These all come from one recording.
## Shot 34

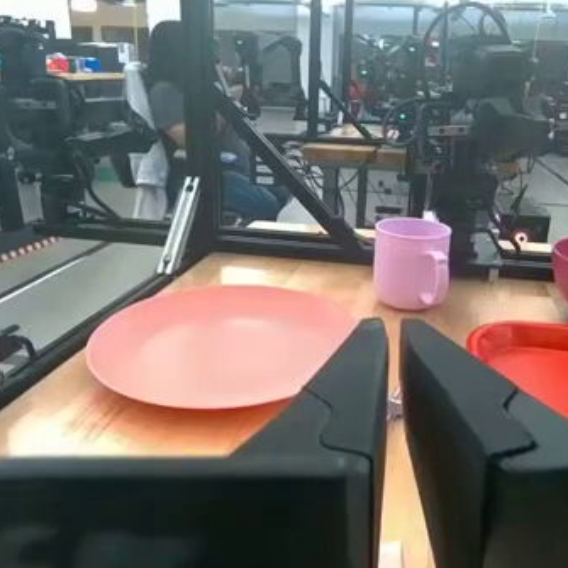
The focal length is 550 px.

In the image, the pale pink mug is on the right.
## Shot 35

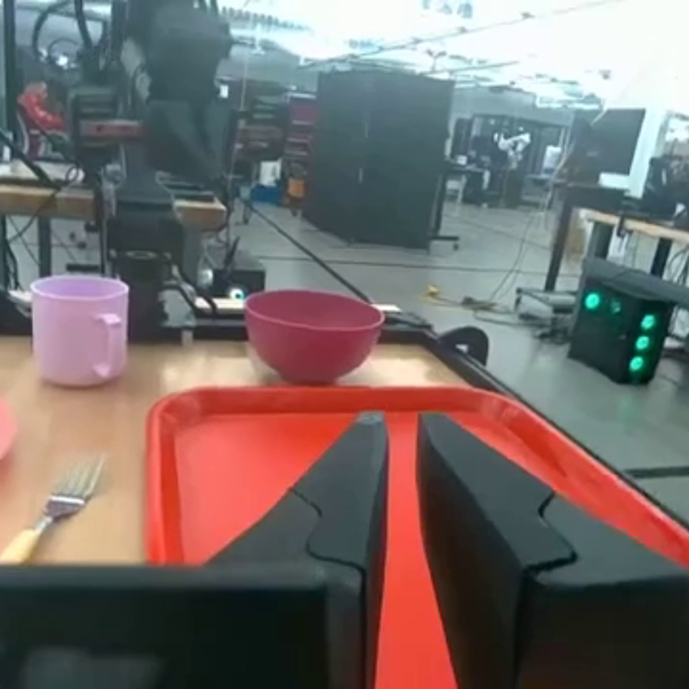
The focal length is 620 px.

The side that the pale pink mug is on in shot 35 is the left.
